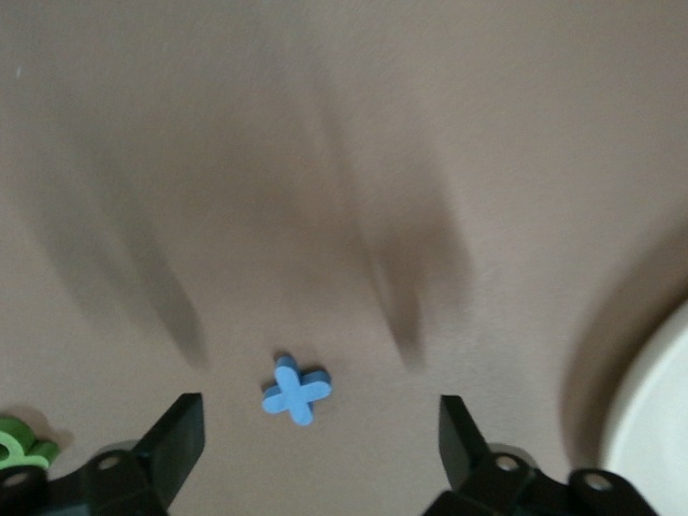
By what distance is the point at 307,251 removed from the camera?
159mm

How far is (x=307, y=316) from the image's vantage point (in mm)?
168

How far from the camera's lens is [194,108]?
0.468 feet

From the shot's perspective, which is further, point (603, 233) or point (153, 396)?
point (153, 396)

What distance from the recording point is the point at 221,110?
143 millimetres

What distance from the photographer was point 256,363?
0.573ft

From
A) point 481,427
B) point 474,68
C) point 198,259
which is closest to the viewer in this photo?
point 474,68

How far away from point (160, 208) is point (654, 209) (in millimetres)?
183

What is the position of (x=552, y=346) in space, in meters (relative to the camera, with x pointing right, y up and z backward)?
(0.085, -0.035, -0.171)

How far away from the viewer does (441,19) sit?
13.4cm

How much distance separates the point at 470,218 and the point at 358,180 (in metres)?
0.044

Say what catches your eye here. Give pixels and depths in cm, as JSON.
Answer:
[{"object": "blue x-shaped letter", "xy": [297, 392], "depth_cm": 16.8}, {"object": "cream-beige plate", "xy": [658, 430], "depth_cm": 17.1}]

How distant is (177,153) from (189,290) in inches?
2.08

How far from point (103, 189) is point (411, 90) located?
116 mm

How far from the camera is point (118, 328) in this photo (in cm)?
16.9

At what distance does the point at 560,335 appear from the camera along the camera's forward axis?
0.558 ft

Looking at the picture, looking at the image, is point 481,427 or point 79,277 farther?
point 481,427

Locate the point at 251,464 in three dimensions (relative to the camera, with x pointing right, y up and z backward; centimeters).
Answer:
(-4.5, -9.4, -19.1)
